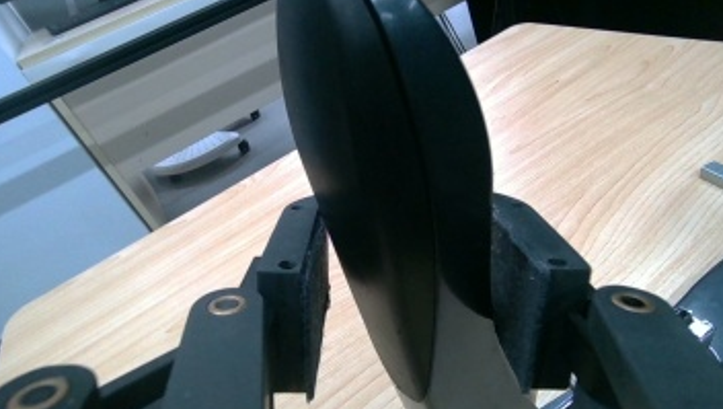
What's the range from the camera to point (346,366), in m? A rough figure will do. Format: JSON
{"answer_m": 0.31}

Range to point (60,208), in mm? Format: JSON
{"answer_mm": 1285}

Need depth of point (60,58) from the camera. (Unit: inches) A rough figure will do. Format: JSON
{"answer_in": 44}

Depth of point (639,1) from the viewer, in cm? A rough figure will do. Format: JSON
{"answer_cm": 118}

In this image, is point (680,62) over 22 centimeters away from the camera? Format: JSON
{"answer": true}

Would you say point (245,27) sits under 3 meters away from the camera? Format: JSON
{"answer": true}

